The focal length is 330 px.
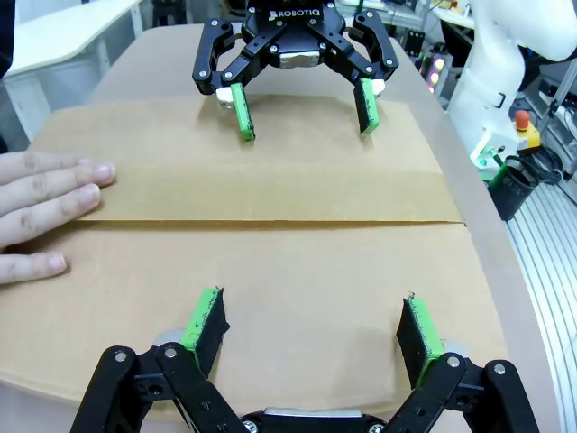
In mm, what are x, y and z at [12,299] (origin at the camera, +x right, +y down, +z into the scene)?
(-160, 45, 137)

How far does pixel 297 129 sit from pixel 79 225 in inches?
6.67

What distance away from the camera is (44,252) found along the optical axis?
165 millimetres

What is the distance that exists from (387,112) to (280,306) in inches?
7.88

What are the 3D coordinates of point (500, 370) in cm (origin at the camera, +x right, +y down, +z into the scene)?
(6.8, 4.8, 8.1)

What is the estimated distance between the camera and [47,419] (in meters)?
0.18

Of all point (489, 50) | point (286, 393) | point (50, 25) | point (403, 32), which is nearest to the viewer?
point (286, 393)

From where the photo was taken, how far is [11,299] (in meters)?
0.14

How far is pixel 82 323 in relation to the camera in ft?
0.44

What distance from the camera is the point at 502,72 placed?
44.8 centimetres

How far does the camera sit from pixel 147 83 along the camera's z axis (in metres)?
0.47

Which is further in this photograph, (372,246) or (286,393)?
(372,246)

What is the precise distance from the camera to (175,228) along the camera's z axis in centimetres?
17.4

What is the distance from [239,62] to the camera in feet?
0.73

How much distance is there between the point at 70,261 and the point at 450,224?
0.749 feet

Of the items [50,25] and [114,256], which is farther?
[50,25]

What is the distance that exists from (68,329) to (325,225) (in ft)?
0.49

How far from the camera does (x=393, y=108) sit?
27.3 centimetres

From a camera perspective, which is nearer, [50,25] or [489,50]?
[489,50]

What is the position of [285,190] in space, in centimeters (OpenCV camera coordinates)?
(-0.2, -1.8, 19.3)

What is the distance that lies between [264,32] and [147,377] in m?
0.24

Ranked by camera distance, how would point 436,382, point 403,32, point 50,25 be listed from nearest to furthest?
point 436,382
point 50,25
point 403,32

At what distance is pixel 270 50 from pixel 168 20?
262.7cm
